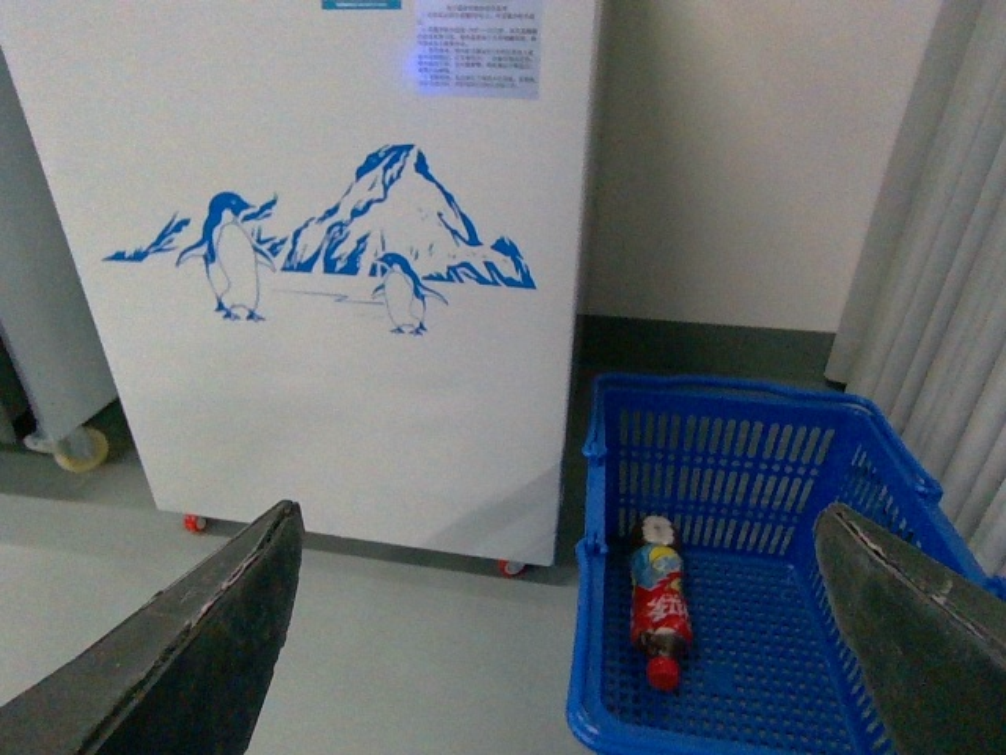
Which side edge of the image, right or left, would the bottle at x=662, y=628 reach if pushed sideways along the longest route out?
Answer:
left
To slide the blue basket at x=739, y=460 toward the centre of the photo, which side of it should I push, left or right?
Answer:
right
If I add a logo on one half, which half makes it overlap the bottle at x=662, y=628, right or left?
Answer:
right
